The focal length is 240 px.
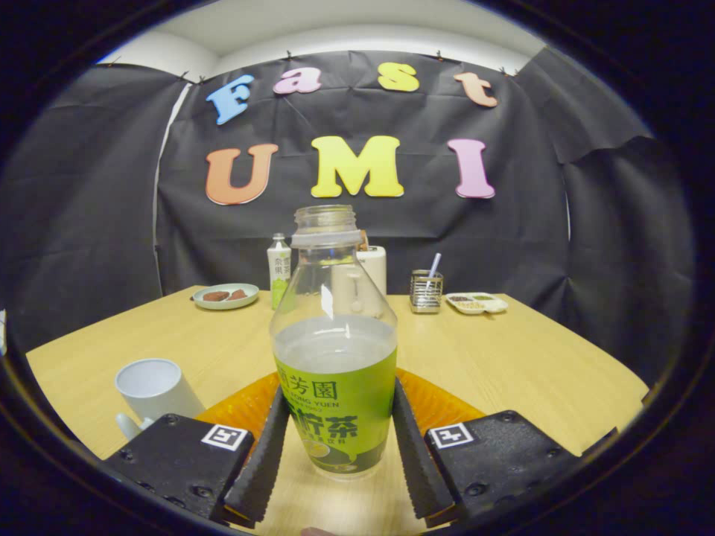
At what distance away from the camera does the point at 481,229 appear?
2.459 ft

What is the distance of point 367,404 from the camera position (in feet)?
0.310

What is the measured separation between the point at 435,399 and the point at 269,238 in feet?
2.602

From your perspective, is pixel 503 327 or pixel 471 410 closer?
pixel 471 410

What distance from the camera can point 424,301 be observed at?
550 mm

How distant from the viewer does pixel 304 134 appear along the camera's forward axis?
0.750 meters

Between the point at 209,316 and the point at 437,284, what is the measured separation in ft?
1.795

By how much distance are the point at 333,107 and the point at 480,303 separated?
0.927 meters

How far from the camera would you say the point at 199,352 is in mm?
307

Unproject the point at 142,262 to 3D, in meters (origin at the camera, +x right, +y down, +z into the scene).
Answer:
(-0.896, -0.034, 0.698)

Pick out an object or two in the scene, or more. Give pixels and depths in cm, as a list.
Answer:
- table [528, 357]: 28.8 cm

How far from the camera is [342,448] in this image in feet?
0.308

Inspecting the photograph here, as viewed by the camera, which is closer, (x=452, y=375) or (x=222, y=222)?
(x=452, y=375)

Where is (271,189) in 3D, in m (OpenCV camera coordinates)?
(-0.302, -0.324, 0.775)

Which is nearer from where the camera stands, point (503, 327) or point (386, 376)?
point (386, 376)

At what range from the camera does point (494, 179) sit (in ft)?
2.350

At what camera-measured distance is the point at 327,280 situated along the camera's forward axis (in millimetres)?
100

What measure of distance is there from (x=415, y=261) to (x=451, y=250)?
134 millimetres
